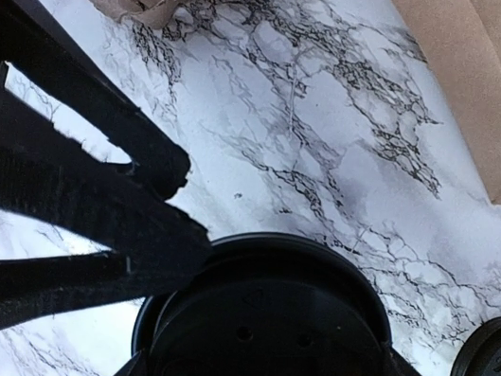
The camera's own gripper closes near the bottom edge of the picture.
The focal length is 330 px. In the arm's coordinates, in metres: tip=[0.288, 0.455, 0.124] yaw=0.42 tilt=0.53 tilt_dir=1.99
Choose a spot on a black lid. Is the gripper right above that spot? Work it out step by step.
Black lid: pixel (496, 367)
Going straight down, the gripper lands at: (263, 369)
Gap right in the picture ≈ 0.181 m
Gap up in the picture ≈ -0.069 m
Picture right, in the arm's axes = (cos(yaw), sin(yaw)) = (cos(0.42), sin(0.42)) = (0.913, 0.408)
Picture up, in the arm's axes = (-sin(yaw), cos(yaw)) = (-0.408, 0.913)
Move = gap right * picture right + gap up * picture up = 0.181 * (0.913, 0.408) + (-0.069) * (-0.408, 0.913) = (0.193, 0.011) m
Goal = tip + move = (0.288, 0.455) + (0.193, 0.011) = (0.481, 0.466) m
Distance to move = sqrt(0.193^2 + 0.011^2) = 0.193 m
Lined up (within 0.02 m)? 0.193 >= 0.02, so no
